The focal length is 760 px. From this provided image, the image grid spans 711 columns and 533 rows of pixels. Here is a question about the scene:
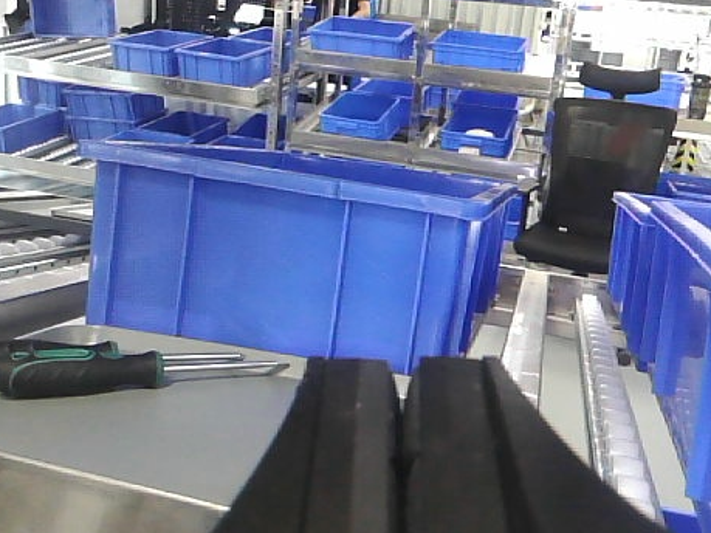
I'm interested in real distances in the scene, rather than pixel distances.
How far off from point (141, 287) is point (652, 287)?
1.521 ft

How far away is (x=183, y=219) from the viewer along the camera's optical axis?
647 millimetres

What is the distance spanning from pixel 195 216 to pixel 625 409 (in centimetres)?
40.6

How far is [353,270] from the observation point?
2.015 ft

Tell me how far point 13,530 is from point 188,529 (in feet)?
0.31

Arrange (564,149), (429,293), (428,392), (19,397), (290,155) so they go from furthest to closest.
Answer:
(564,149) → (290,155) → (429,293) → (19,397) → (428,392)

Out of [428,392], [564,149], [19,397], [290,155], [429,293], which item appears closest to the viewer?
[428,392]

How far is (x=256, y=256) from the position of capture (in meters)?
0.64

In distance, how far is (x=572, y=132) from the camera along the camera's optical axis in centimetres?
300.2

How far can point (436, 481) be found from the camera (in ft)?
0.29

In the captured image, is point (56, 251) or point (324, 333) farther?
point (56, 251)

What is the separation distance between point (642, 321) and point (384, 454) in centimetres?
75.8

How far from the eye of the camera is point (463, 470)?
9.1 cm

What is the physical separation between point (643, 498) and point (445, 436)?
0.45m

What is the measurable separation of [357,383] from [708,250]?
15.35 inches

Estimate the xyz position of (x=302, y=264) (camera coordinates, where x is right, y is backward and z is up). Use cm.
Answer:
(-4.2, -62.5, 0.2)

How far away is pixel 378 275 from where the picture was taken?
1.999 feet

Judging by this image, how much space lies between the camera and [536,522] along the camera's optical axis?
77 millimetres

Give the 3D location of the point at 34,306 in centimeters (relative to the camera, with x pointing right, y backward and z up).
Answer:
(-30.0, -75.1, -3.6)

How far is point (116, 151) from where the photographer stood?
0.64 m

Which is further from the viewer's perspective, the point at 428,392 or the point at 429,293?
the point at 429,293

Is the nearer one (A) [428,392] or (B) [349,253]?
(A) [428,392]

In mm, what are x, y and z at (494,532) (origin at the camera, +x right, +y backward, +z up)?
(14, -81, -27)
